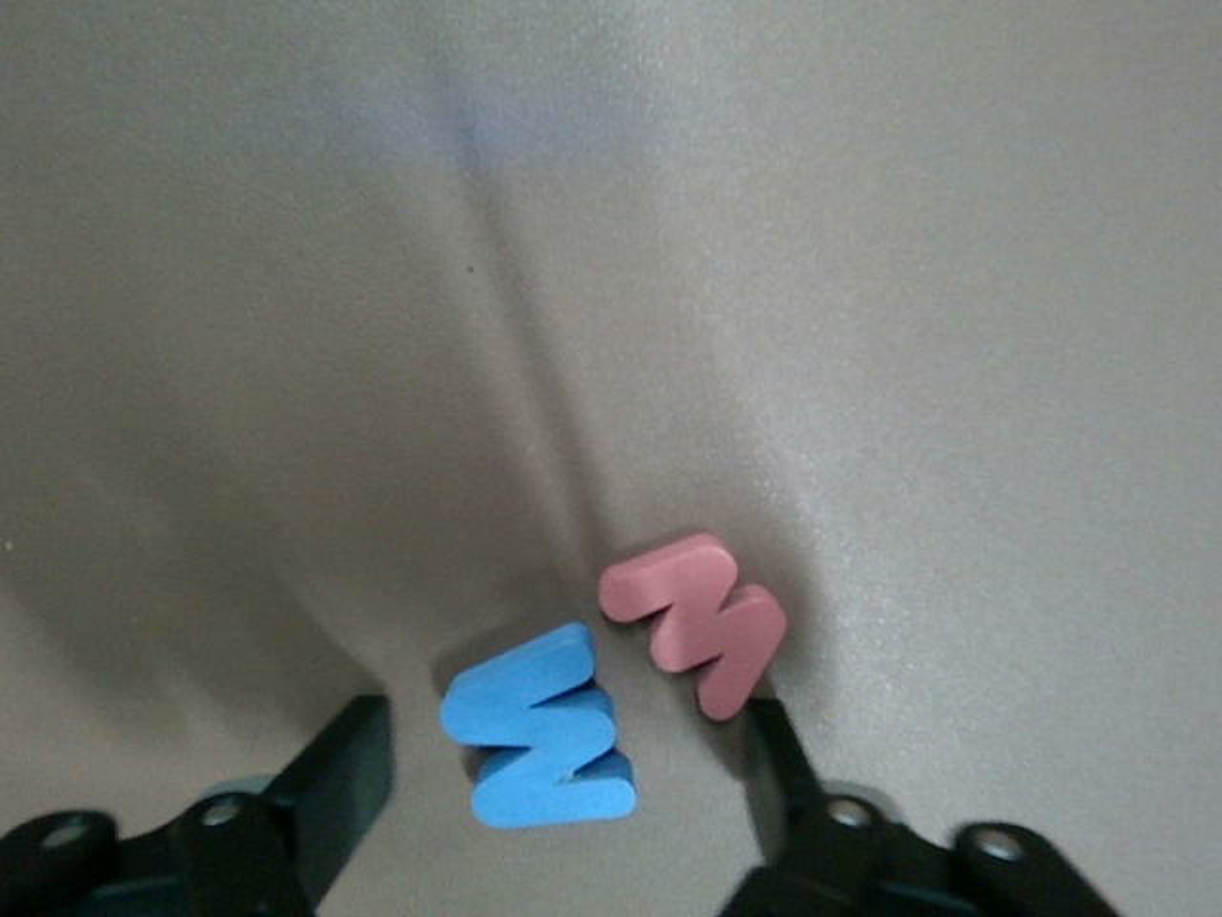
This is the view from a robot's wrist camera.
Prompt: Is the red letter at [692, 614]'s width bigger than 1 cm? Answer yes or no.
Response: Yes

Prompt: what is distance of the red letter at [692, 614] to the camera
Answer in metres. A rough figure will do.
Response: 0.13 m.

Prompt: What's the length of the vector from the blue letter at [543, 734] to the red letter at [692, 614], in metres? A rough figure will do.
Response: I'd say 0.04 m.

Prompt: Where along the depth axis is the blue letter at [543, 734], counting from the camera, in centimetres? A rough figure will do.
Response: It's 14 cm away.

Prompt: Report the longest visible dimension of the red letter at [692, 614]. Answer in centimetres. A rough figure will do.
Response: My estimate is 3 cm.

